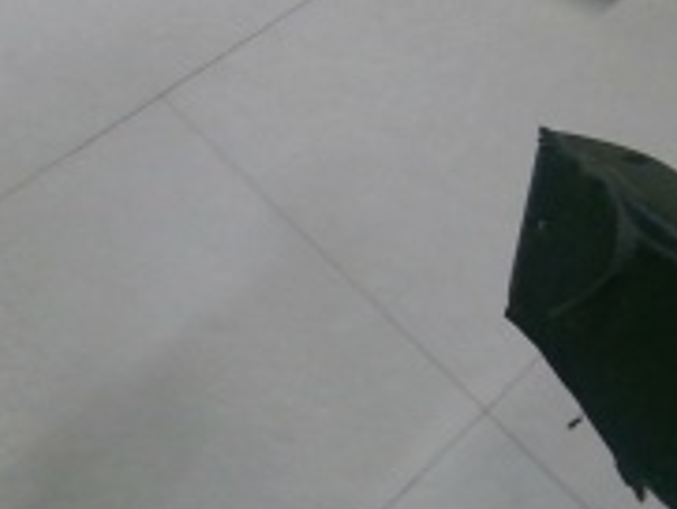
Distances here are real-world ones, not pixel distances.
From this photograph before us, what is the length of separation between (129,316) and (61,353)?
1.4cm

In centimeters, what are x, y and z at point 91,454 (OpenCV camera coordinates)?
(-4.2, 3.5, 13.4)

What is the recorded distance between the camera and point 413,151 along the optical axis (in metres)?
0.179

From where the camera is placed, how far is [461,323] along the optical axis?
0.531 ft

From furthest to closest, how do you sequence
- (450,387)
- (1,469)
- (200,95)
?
(200,95)
(450,387)
(1,469)

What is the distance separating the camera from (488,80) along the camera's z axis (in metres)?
0.192

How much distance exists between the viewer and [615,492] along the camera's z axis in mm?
152

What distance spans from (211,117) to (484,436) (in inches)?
3.31

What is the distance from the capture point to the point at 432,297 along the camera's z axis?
0.535ft

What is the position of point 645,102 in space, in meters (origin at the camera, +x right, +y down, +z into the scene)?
(0.067, -0.034, 0.197)

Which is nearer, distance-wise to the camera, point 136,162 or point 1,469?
point 1,469

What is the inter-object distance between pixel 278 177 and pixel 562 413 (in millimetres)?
70

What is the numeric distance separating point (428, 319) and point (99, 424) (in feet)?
0.213

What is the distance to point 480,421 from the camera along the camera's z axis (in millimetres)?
153

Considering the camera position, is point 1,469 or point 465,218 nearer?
point 1,469

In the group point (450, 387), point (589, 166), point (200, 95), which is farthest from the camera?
point (200, 95)

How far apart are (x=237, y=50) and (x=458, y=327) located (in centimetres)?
7.9

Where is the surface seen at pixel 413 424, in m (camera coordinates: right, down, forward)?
(0.013, 0.030, 0.150)

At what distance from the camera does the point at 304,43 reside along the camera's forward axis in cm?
18.8

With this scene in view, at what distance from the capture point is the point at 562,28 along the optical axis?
20.4cm

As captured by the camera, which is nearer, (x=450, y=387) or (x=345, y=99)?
(x=450, y=387)

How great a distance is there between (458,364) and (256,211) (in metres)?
0.049

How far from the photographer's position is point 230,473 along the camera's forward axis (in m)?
0.138
